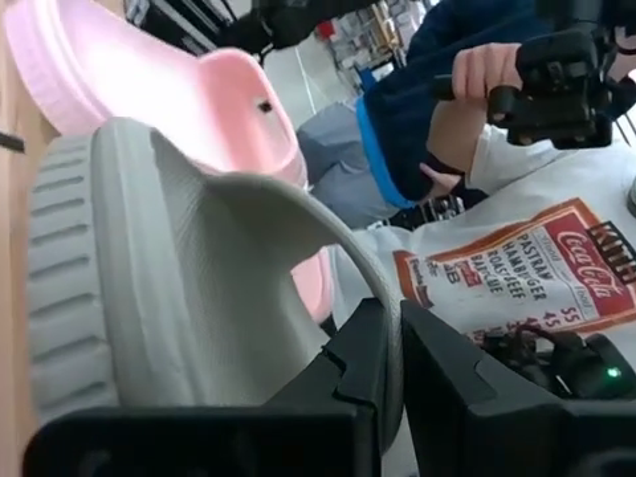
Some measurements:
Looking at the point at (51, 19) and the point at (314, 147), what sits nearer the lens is the point at (51, 19).
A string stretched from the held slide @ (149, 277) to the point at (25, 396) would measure 27.4 centimeters.
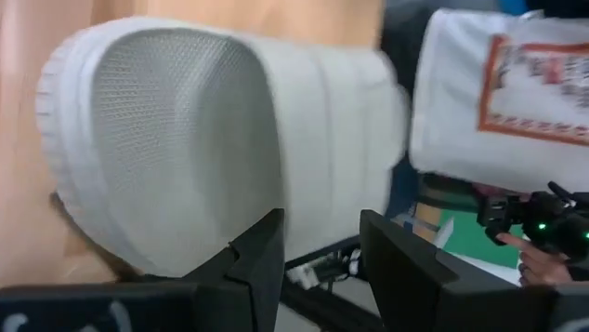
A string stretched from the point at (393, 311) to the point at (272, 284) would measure 3.3 centimeters.
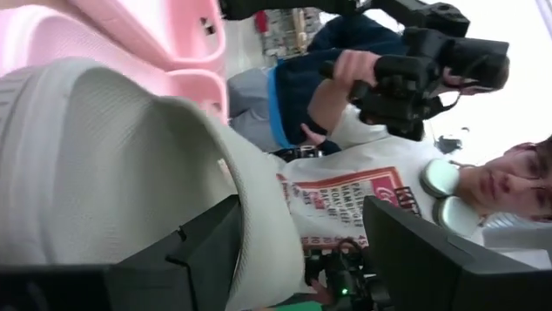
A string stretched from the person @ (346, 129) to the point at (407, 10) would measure 33.7 centimeters.
